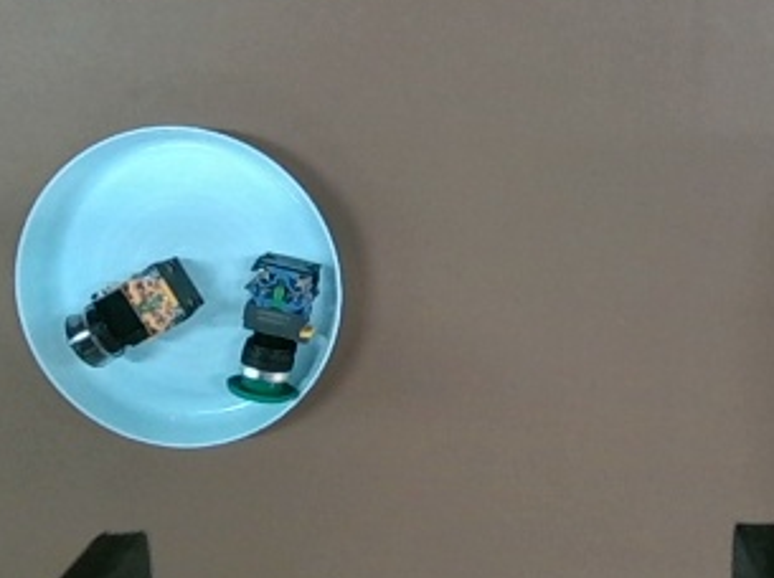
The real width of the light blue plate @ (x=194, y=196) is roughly 18.7 cm.
